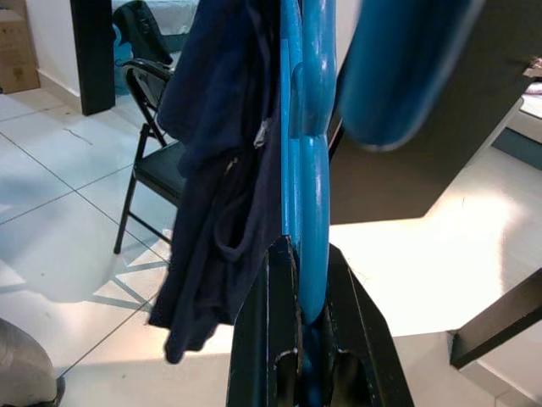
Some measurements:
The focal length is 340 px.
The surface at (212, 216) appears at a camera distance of 14 in.
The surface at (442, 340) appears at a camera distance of 43 in.
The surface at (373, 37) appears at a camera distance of 3 in.
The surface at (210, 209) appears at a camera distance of 14 in.
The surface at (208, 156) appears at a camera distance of 13 in.
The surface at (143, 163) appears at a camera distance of 37 in.
